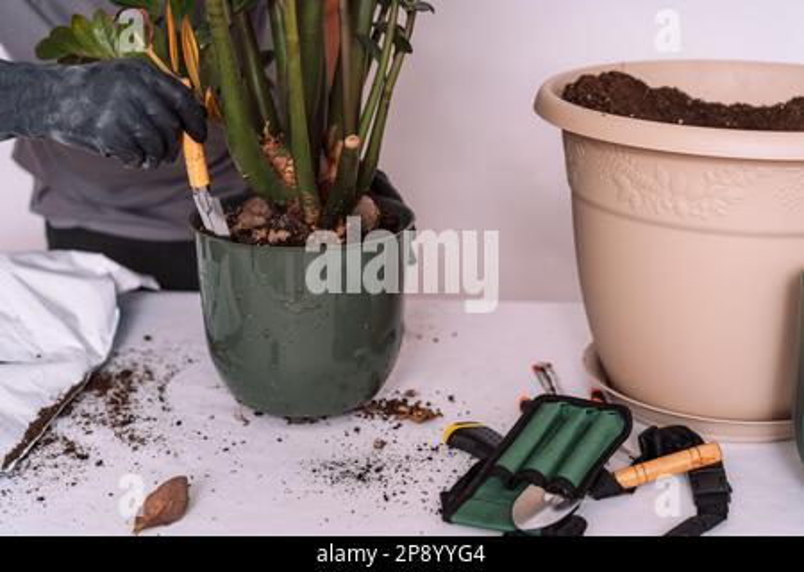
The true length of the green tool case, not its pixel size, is 18cm.
